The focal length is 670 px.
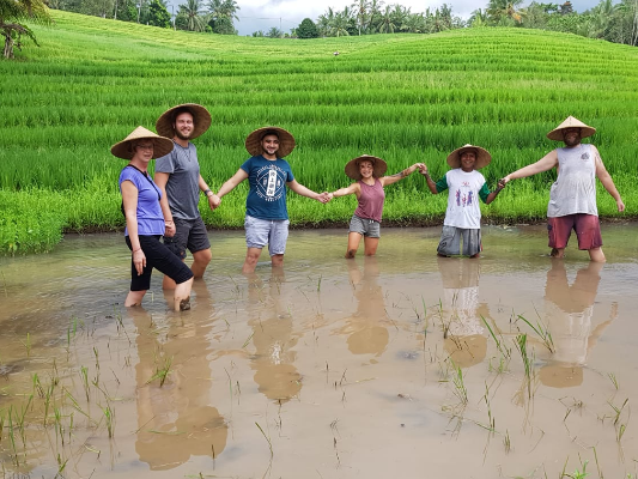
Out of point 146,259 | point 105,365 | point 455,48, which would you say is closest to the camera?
point 105,365

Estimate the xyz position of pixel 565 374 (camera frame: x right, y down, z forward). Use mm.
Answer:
(1165, 636, 3127)

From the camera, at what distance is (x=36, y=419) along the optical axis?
2.77 metres

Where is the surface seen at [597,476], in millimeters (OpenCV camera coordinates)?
(959, 813, 2271)

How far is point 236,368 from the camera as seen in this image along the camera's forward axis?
10.9ft

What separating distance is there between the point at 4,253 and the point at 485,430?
5.17 metres

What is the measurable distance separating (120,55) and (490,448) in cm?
2644

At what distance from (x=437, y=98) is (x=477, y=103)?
1.08 m

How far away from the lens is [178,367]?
3.37m

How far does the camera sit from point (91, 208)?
7527 millimetres

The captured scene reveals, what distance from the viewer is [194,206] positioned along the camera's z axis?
504 cm

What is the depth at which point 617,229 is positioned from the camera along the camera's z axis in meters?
7.40

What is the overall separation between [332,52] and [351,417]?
118 feet

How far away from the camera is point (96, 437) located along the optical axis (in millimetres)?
2622

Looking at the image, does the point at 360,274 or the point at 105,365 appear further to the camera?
the point at 360,274

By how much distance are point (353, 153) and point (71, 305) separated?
5.70m

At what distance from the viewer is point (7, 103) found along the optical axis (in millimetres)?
13792

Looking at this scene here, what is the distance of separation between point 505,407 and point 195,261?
9.93 ft

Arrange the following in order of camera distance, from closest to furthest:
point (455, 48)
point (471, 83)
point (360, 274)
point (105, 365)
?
1. point (105, 365)
2. point (360, 274)
3. point (471, 83)
4. point (455, 48)

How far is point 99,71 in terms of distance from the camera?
1904cm

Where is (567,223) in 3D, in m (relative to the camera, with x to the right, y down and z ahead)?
(2.21, -0.14, 5.86)

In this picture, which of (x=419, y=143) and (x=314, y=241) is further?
(x=419, y=143)

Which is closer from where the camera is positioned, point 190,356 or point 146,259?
point 190,356
